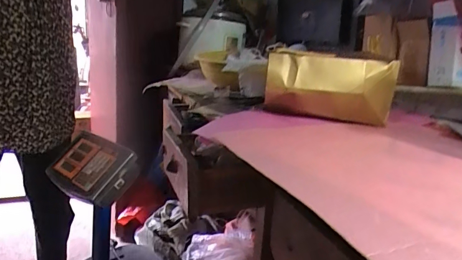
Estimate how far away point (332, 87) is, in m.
0.755
